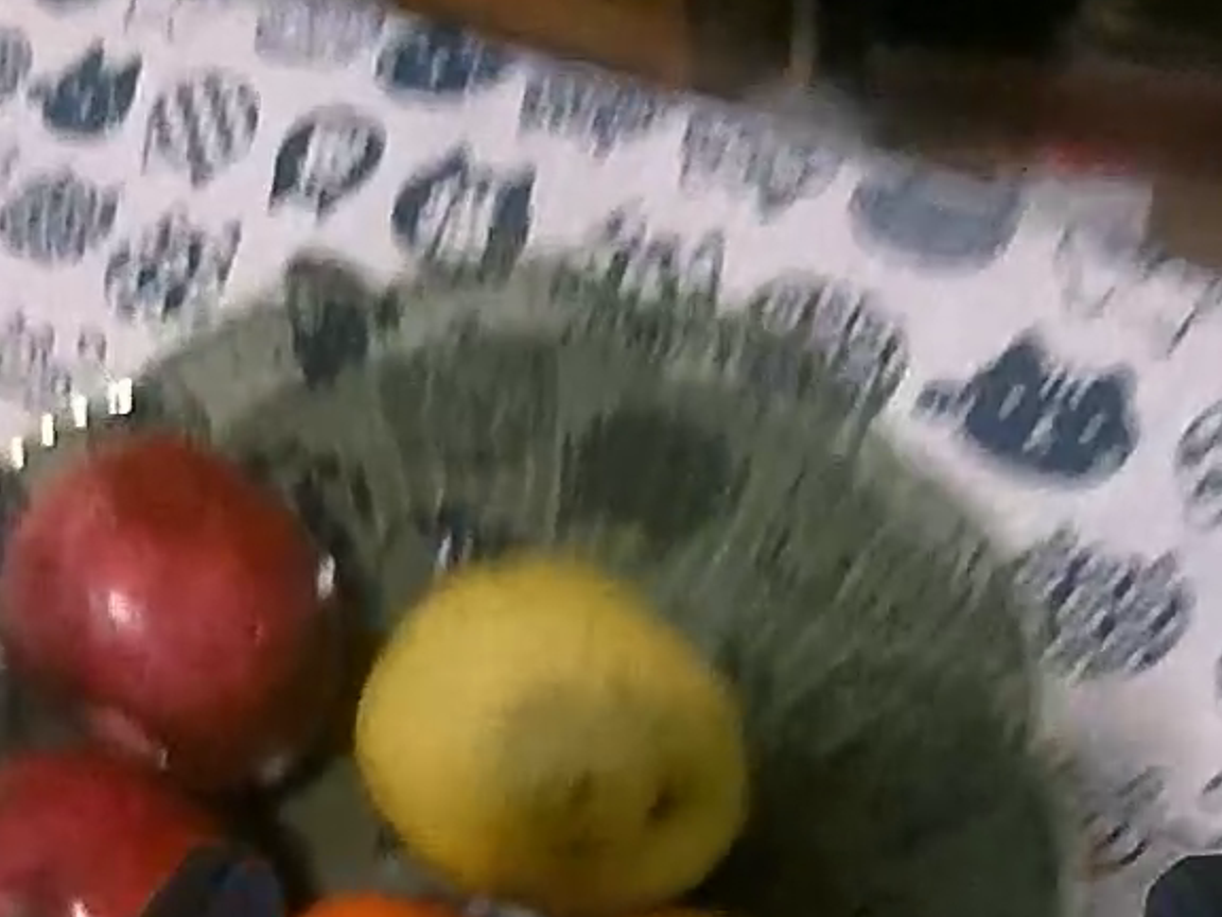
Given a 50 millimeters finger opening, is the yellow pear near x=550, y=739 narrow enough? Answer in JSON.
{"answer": false}
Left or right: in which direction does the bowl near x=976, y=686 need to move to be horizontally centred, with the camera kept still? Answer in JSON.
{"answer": "left"}
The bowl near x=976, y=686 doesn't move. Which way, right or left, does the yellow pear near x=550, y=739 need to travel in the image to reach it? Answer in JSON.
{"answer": "right"}
